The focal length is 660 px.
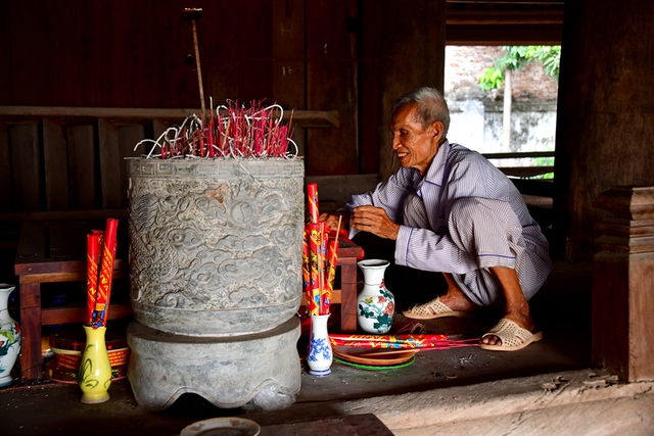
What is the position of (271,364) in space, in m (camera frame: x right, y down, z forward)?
(-0.18, 0.47, 2.15)

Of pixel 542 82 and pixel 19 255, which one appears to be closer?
pixel 19 255

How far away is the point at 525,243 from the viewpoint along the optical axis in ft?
9.73

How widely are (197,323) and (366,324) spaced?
2.87 feet

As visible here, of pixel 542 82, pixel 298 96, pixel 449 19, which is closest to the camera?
pixel 298 96

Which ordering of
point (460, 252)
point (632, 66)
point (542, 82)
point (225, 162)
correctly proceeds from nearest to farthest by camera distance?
point (225, 162)
point (460, 252)
point (632, 66)
point (542, 82)

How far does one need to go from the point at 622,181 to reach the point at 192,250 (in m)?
2.80

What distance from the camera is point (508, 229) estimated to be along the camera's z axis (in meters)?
2.73

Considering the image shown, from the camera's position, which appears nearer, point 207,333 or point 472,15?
point 207,333

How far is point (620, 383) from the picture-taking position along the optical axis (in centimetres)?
232

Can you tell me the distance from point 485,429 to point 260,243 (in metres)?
0.98

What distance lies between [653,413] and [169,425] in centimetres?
169

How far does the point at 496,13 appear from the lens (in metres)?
8.13

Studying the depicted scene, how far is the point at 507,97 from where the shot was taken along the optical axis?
16.4 metres

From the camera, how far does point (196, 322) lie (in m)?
2.09

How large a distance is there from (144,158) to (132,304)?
1.67 feet

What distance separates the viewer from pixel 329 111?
495cm

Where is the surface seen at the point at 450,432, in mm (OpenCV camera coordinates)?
(405, 706, 2182)

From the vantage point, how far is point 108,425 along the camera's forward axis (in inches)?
78.6

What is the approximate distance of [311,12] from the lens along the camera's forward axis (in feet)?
16.0

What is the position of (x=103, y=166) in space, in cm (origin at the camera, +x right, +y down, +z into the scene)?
(-155, -35, 459)

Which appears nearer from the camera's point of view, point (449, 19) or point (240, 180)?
point (240, 180)

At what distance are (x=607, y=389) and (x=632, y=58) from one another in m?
2.15
